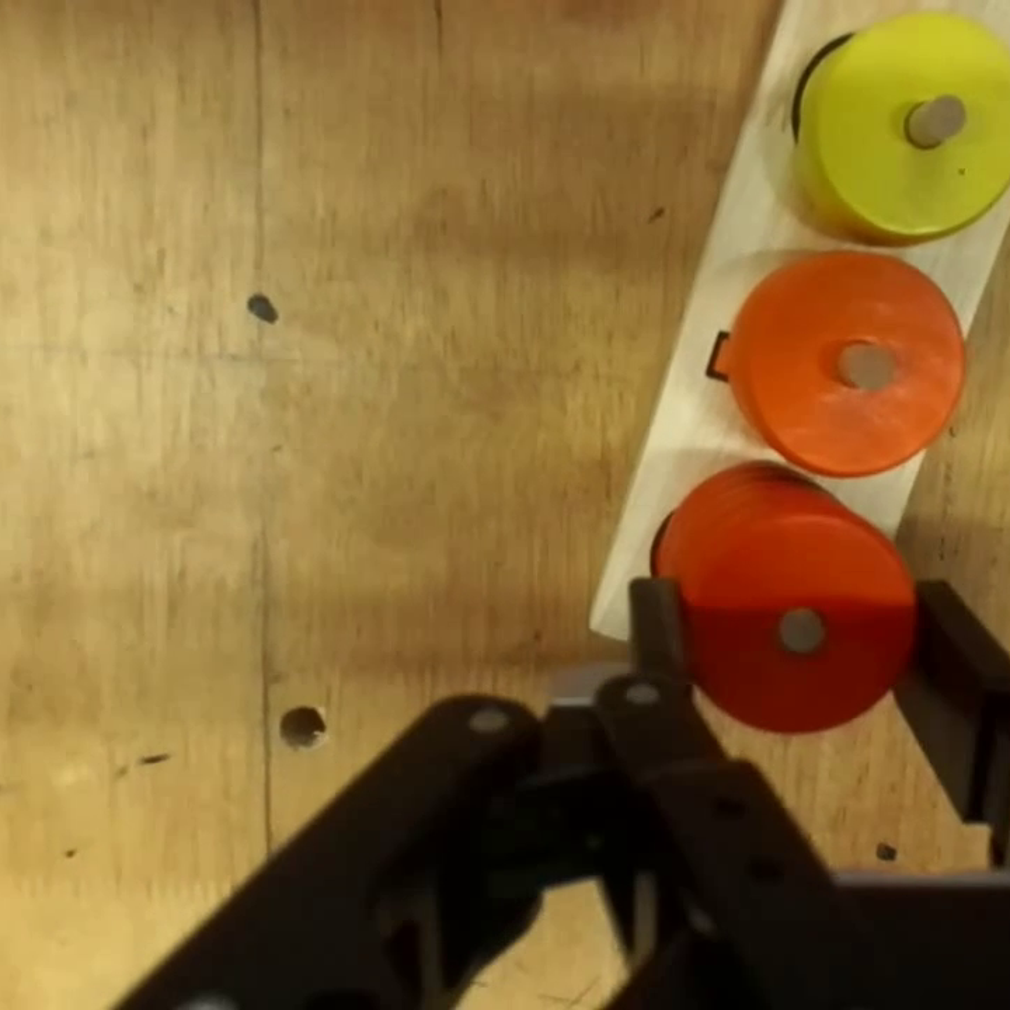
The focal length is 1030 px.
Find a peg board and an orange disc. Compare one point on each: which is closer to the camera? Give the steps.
Peg board: at (700, 439), depth: about 20.2 cm
Orange disc: at (845, 352), depth: about 16.4 cm
Depths: 16.4 < 20.2
Answer: orange disc
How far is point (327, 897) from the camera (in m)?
0.091
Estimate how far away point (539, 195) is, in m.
0.204
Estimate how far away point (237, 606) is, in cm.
22.0
